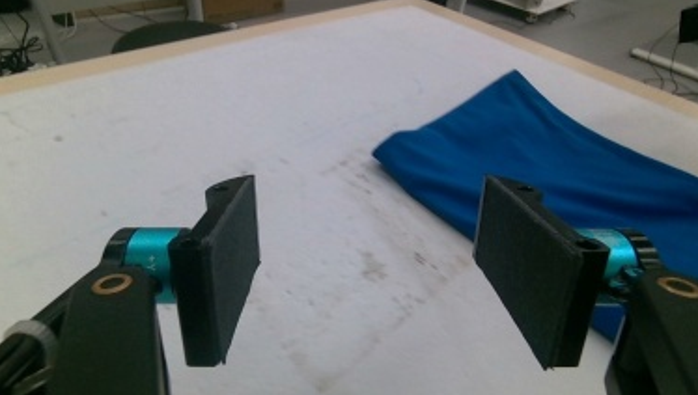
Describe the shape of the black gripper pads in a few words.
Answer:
Flat and roughly rectangular
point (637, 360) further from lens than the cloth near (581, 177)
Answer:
nope
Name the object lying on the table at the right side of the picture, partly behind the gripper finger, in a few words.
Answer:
A piece of fabric
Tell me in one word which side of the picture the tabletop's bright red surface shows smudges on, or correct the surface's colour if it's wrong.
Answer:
White
